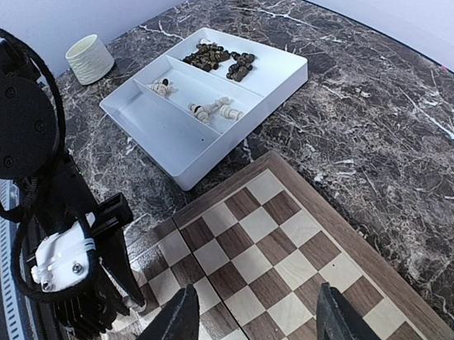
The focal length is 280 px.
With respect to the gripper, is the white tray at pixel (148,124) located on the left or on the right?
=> Left.
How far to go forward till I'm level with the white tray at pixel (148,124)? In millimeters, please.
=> 358 millimeters.
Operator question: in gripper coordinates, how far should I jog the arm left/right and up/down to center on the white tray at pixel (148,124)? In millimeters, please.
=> Left: 178 millimeters and down: 53 millimeters.
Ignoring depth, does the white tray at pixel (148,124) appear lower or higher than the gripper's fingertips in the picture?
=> Higher.
